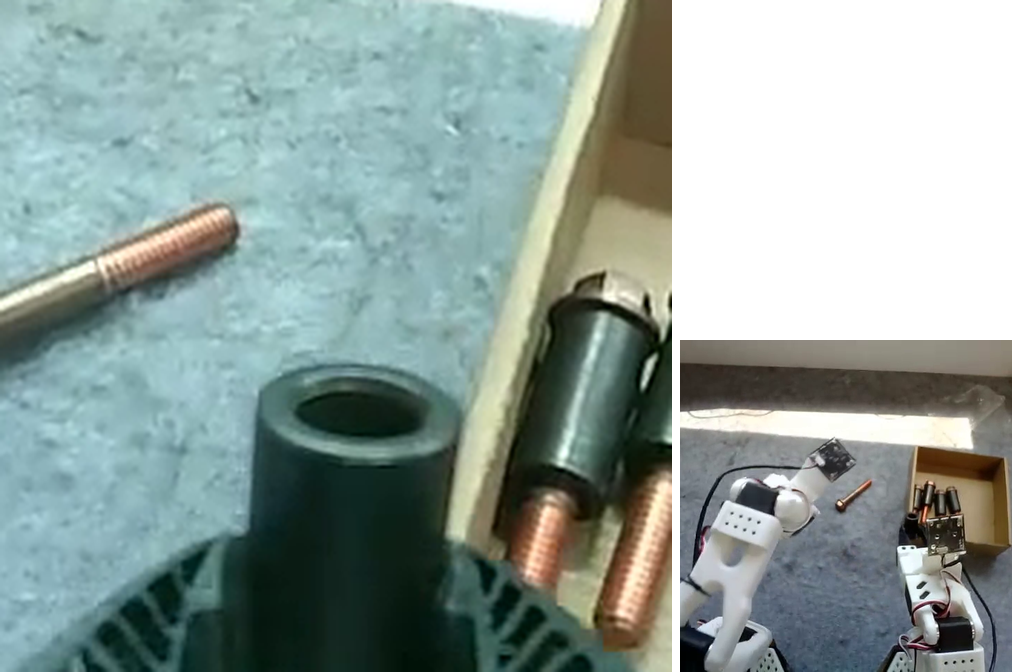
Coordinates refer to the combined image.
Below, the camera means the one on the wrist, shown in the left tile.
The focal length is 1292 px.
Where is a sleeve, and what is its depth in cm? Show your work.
Location: (351, 561)
Edges: (246, 565), (444, 580)
Size in pixels = √((444 − 246)² + (580 − 565)²) = 199 px
Actual size ≈ 1.8 cm
Depth = focal length × actual size / size in pixels = 1292 × 1.8 / 199 = 11.7 cm
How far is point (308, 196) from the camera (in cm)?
27.0
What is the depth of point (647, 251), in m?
0.264
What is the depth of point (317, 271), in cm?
25.9
